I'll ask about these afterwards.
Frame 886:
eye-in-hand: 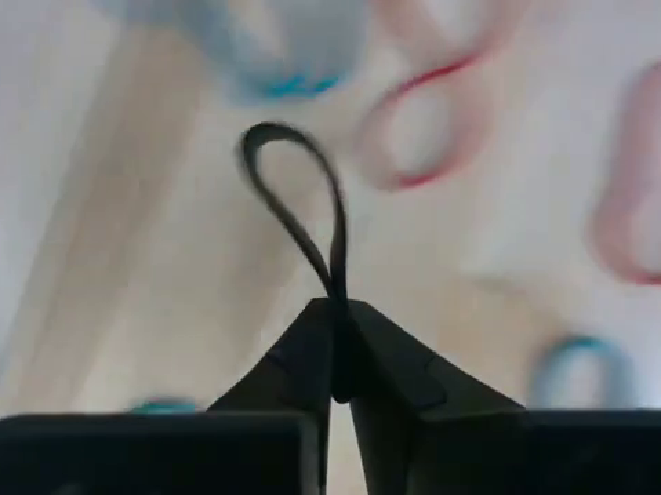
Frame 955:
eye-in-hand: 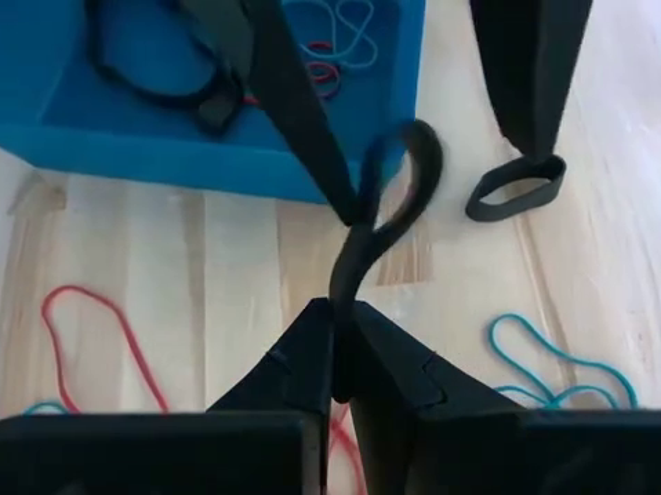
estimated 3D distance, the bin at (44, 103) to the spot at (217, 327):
201 mm.
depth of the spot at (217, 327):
245 mm.
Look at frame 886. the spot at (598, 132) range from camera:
147 mm.
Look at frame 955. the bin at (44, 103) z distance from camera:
293 mm.
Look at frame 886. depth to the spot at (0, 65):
127 mm.
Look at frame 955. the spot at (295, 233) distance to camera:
263 mm.
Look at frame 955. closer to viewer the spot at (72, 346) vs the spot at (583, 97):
The spot at (72, 346).
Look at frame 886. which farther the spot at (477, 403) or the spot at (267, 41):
The spot at (267, 41).
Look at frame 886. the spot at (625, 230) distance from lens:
148 mm.
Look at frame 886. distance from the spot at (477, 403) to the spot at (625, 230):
117 mm.
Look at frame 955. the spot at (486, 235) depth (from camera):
260 mm.
